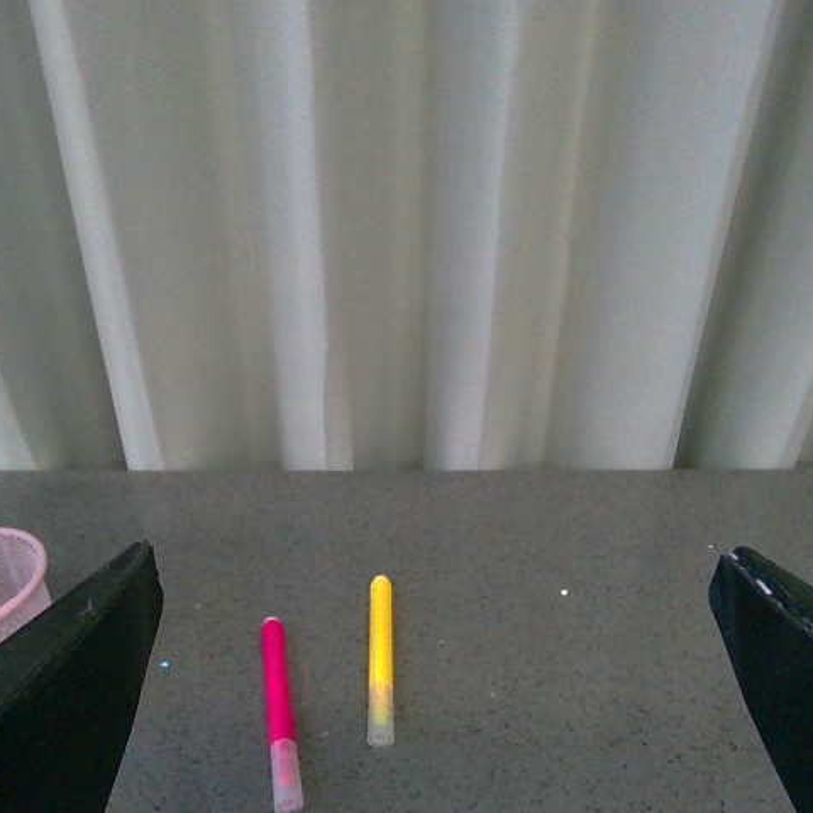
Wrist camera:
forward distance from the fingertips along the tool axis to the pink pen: 23.8 cm
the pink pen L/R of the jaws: left
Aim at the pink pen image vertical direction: down
